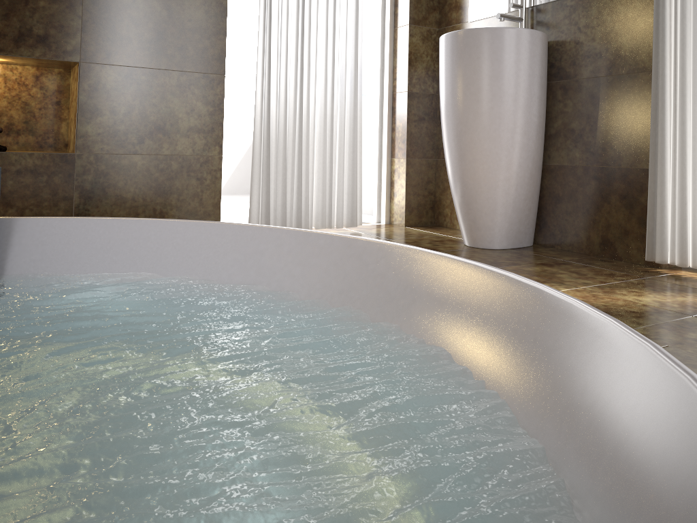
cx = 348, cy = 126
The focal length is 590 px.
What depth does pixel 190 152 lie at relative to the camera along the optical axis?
2.51 meters

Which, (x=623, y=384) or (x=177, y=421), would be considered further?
(x=177, y=421)

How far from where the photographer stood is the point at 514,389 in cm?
75

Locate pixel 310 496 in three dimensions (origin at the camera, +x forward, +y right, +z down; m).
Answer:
(0.54, -0.04, 0.34)

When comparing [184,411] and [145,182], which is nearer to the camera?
[184,411]

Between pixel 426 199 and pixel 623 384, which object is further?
pixel 426 199

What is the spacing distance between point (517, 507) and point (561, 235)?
2.09 meters

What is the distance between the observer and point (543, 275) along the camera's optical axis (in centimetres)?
193

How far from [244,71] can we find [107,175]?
3.02 metres

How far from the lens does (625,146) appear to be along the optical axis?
2243 mm

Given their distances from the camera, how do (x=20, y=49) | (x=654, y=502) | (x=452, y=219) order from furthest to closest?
1. (x=452, y=219)
2. (x=20, y=49)
3. (x=654, y=502)

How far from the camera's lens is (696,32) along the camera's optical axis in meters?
1.98

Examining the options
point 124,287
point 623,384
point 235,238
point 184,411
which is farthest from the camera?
point 235,238

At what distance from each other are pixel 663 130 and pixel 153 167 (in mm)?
1951

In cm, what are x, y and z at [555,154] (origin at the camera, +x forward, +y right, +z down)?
(252, 89, 12)

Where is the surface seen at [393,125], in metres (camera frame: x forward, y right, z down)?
(3.21, 0.24, 0.00)

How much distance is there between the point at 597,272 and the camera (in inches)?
78.8

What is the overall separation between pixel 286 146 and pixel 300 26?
1.86ft

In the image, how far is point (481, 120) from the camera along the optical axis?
7.73 ft

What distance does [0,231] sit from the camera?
1422 mm

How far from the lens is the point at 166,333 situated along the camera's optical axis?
3.18ft

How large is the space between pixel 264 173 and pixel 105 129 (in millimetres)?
681

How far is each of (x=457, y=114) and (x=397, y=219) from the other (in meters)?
0.92
